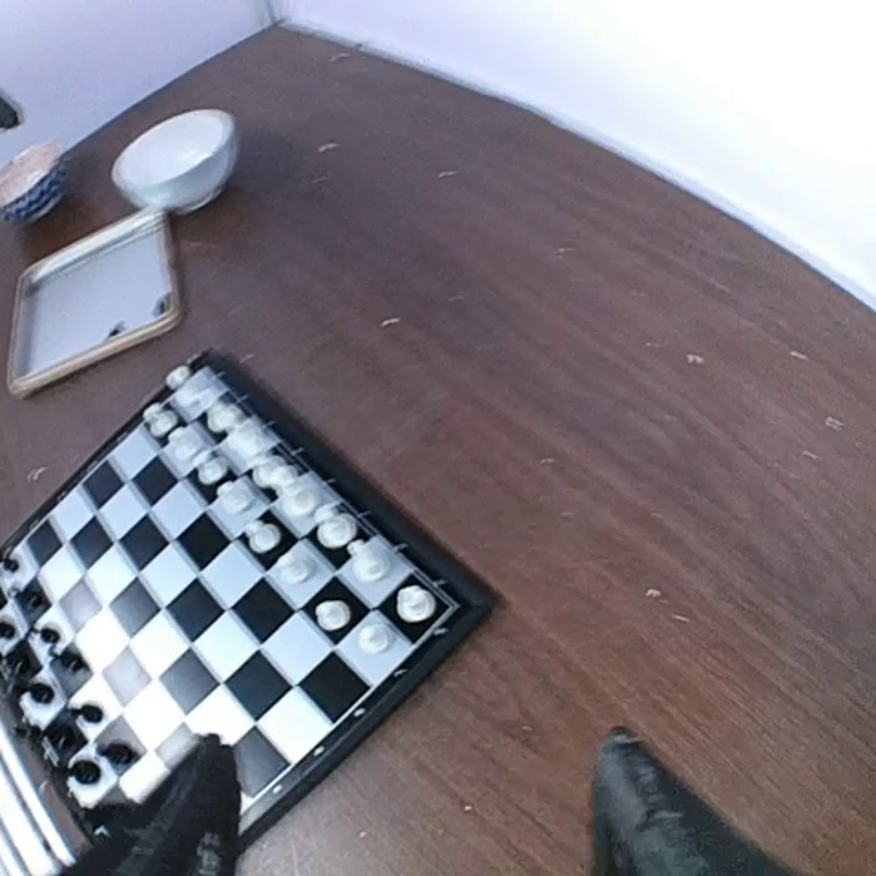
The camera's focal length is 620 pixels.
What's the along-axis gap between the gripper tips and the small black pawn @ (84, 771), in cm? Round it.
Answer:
14 centimeters
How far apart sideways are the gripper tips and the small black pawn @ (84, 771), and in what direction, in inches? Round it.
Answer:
left 8 inches
